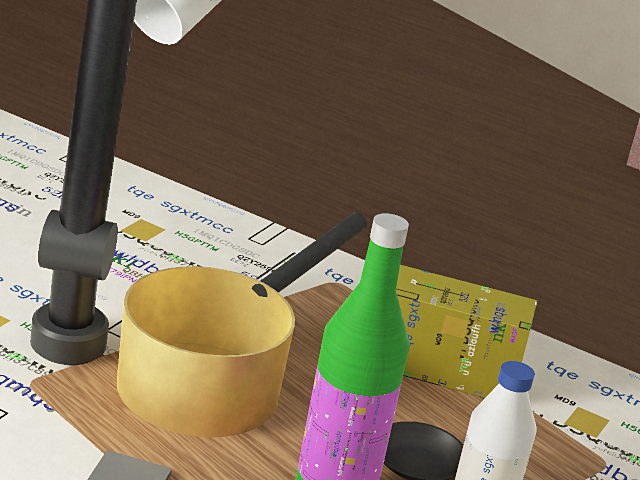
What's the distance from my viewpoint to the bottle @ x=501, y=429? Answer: 1.34 m
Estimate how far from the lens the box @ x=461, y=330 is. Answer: 1.61 m
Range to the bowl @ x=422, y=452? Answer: 1.52 m
